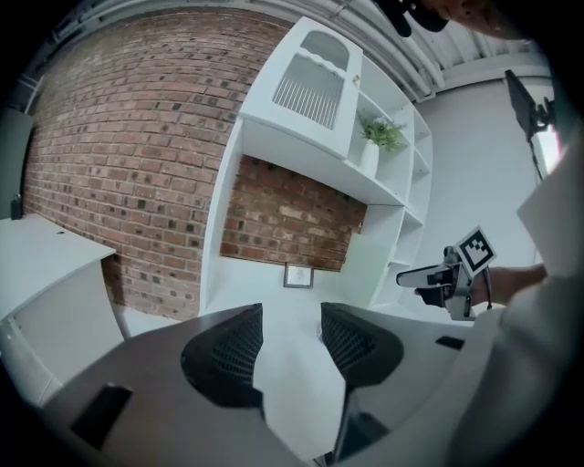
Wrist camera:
<question>how far behind the point at (330, 316), depth-wise, is the point at (262, 189)? Tell me briefly.</question>
<answer>The point at (262, 189) sits deeper in the scene than the point at (330, 316), by 519 millimeters.</answer>
<question>how far behind the point at (397, 156), depth-wise, is the point at (393, 264)? Tell me briefly.</question>
<answer>The point at (393, 264) sits deeper in the scene than the point at (397, 156), by 202 millimeters.</answer>
<question>how far behind the point at (213, 147), depth-wise, is the point at (295, 260)? Tell me briefly.</question>
<answer>The point at (295, 260) sits deeper in the scene than the point at (213, 147), by 245 millimeters.</answer>
